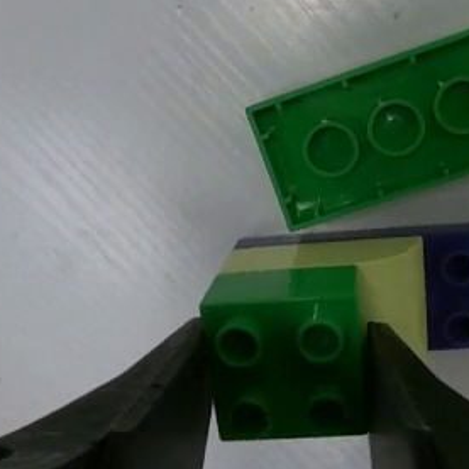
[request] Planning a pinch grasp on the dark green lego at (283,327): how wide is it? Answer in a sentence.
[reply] For the dark green lego at (283,327), the width is 30 mm.
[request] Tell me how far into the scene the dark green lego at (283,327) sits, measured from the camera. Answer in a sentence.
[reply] The distance between the lens and the dark green lego at (283,327) is 129 mm.
